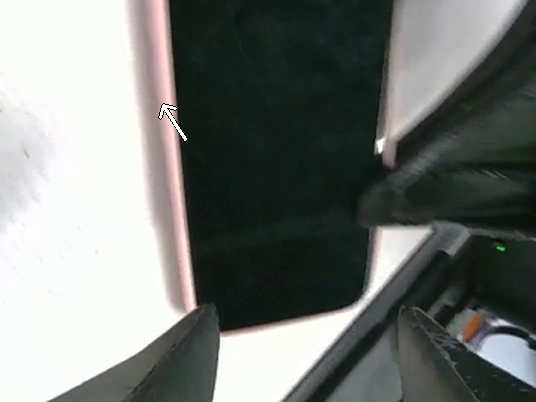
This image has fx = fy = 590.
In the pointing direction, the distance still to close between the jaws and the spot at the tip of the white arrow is 0.065 m.
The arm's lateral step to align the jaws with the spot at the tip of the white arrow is 0.044 m left.
